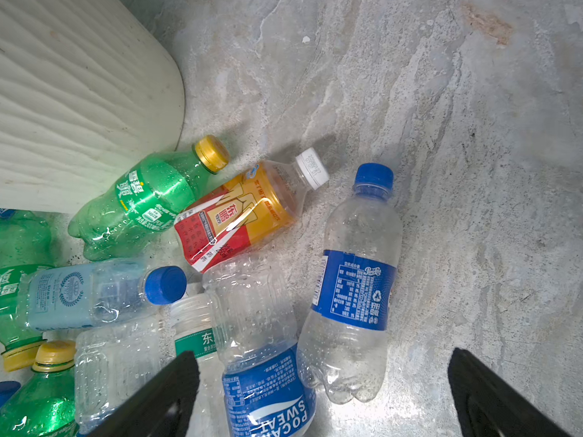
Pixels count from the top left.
Q: Could you work out how the green label at 139,200 must move to reach the yellow-capped green bottle at 116,224, in terms of the camera's left/right, up/down and forward/back? Report lengths in inches.
A: 1.1 to the left, then 0.8 down, then 0.3 forward
Q: For the yellow-capped green bottle at 116,224 to reach the location of the blue-labelled bottle at 341,352, what distances along the camera's left/right, up/down and forward/back are needed? Report lengths in inches.
A: 7.8 to the right, then 2.9 down, then 2.8 back
